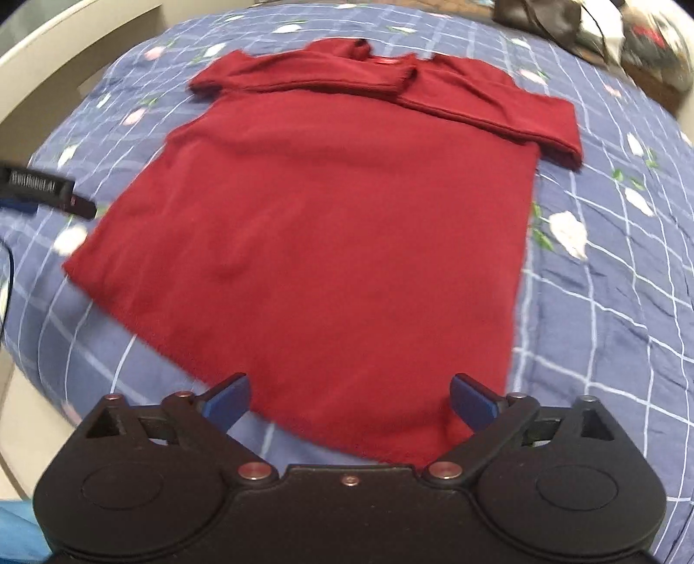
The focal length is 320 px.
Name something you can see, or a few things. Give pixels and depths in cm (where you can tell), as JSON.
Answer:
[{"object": "dark bag", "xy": [546, 21]}, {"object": "blue checked bedspread", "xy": [607, 313], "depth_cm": 20.0}]

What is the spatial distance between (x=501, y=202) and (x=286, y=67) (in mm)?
353

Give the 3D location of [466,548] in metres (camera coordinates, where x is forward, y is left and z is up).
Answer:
(0.037, -0.018, -0.038)

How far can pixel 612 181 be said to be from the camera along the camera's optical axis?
270 mm

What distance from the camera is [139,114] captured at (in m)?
0.384

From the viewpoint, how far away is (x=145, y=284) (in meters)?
0.222

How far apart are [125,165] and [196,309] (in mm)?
271

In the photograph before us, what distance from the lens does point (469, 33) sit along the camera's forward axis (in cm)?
46.7

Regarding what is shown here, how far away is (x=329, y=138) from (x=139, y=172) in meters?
0.229

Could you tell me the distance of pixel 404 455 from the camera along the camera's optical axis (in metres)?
0.161

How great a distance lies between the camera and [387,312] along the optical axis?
20.1 cm

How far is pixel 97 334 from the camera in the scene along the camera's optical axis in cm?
20.9

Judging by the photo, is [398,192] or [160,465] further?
[398,192]

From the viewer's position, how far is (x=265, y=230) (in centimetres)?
23.5

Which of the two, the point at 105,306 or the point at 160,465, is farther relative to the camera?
the point at 105,306

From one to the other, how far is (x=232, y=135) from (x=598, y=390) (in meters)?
0.399

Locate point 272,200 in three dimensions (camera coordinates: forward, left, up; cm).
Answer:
(25.0, 6.3, 8.1)

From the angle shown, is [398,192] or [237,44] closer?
[398,192]
